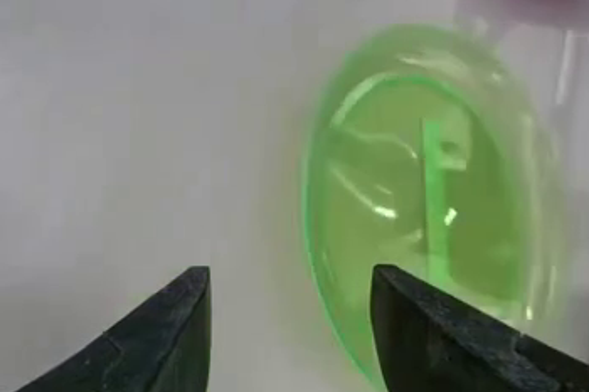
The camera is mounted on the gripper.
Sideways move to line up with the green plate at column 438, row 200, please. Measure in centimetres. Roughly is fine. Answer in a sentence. I need to move sideways to line up with the green plate at column 438, row 200, and the move is 8 centimetres to the right.
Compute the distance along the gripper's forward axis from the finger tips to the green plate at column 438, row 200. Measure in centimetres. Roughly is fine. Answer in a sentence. To be level with the green plate at column 438, row 200, the gripper must still advance 13 centimetres.
